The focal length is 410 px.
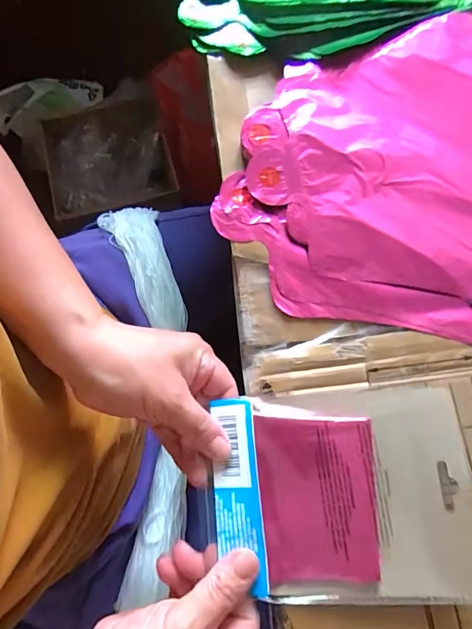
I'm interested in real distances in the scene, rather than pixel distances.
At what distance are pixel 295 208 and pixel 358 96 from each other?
110 mm

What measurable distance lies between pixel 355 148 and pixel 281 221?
0.080 meters

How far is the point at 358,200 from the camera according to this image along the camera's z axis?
307mm

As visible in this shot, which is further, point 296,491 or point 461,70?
point 461,70

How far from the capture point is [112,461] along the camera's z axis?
334 millimetres

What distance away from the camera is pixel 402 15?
35.0 cm

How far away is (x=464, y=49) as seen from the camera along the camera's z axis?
346 millimetres

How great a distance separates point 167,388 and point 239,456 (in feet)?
0.221

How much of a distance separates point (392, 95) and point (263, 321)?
210mm

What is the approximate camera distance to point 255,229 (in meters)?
0.302

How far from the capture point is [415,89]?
332mm

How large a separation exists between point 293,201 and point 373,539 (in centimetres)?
22.3

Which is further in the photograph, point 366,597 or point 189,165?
point 189,165

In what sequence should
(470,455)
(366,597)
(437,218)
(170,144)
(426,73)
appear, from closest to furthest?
1. (366,597)
2. (470,455)
3. (437,218)
4. (426,73)
5. (170,144)

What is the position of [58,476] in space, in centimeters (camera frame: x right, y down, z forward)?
(-12.4, 11.2, 28.1)

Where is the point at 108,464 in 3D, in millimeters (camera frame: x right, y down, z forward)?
(-104, 120, 330)

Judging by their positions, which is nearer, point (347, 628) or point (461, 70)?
point (347, 628)

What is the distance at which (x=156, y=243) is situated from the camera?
468 millimetres

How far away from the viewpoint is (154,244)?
0.465 meters

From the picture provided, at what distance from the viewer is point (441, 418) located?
281 millimetres

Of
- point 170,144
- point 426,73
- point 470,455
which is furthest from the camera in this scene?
point 170,144

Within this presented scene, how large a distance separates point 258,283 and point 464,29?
11.24 inches

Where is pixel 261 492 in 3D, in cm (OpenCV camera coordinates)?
(1.4, 11.0, 26.1)
